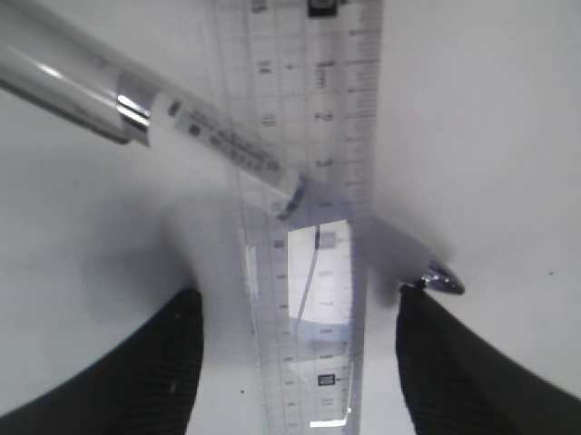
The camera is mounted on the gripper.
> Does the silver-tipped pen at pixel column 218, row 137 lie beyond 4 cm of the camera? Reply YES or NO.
YES
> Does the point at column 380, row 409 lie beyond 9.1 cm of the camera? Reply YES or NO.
YES
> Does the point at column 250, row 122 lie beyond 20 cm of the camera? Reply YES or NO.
NO
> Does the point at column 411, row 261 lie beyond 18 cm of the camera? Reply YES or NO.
NO
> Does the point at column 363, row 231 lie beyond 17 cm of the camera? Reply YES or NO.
NO
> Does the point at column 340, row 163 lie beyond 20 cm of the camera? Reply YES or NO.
NO
